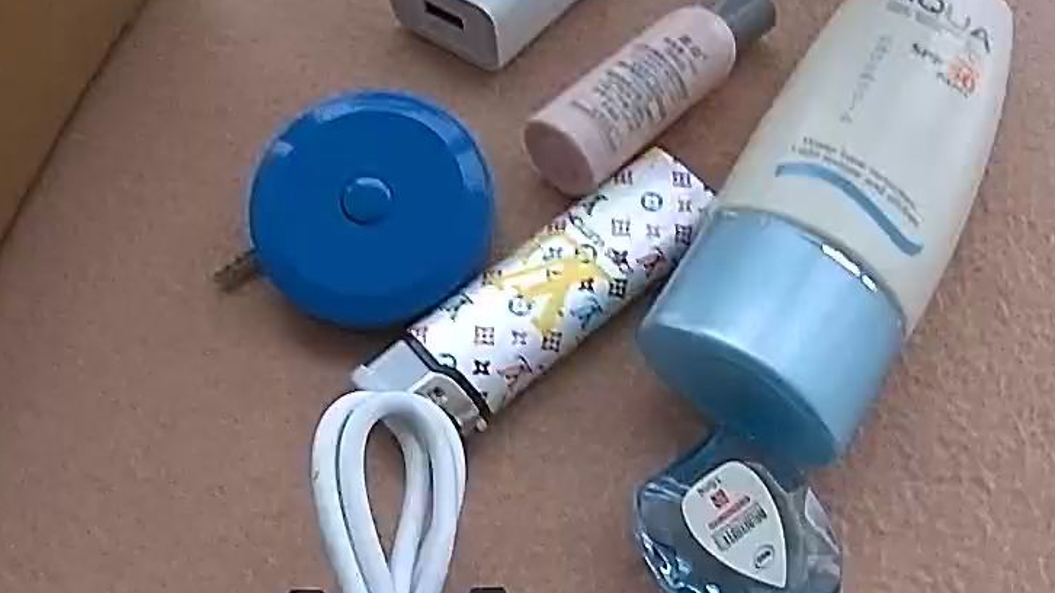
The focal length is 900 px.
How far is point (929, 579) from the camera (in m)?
0.144
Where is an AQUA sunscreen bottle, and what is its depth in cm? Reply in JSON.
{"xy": [853, 188], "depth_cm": 14.5}
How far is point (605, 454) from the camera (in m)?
0.165
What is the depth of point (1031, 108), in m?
0.177
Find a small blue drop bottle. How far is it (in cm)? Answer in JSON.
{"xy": [747, 554], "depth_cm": 13.7}
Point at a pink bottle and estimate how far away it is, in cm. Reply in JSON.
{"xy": [644, 89], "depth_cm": 17.3}
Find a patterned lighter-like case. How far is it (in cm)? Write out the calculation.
Location: (566, 282)
Edge pixels: (507, 256), (579, 345)
Size in the image = sqrt((579 - 507)^2 + (345 - 256)^2) = 114 px
Actual size ≈ 2.2 cm
Depth = focal length * actual size / size in the image = 900 * 2.2 / 114 = 17.4 cm
